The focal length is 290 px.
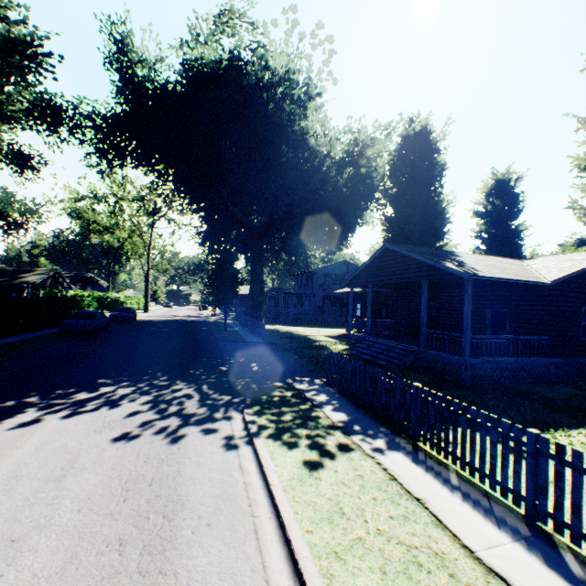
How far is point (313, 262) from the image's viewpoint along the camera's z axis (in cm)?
7756

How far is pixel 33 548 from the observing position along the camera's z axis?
135 inches

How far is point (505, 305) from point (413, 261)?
18.2 feet

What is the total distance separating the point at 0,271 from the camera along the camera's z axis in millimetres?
35062

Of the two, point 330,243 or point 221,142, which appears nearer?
point 221,142

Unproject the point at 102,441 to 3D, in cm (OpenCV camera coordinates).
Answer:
(-388, 302, 595)

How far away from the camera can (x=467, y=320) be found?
12086mm

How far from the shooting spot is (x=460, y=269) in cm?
1212

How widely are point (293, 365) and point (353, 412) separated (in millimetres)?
6143

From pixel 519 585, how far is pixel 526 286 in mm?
15191

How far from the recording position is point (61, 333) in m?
18.8

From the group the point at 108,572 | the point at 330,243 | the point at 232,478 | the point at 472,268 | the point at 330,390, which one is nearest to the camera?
the point at 108,572

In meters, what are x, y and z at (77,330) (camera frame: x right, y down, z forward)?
(-13.97, 2.46, 18.98)

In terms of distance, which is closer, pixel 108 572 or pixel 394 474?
pixel 108 572

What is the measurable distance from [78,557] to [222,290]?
23.0m

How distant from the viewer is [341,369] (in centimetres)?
1022

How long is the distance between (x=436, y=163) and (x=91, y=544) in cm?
3064

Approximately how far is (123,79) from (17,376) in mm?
24190

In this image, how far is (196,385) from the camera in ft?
32.7

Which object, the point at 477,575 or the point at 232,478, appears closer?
the point at 477,575

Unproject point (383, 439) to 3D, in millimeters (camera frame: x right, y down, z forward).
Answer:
(2008, 3252, 6523)

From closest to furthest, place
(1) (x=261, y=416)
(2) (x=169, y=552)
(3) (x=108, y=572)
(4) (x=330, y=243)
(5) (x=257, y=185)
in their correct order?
(3) (x=108, y=572), (2) (x=169, y=552), (1) (x=261, y=416), (5) (x=257, y=185), (4) (x=330, y=243)

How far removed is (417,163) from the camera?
90.4ft
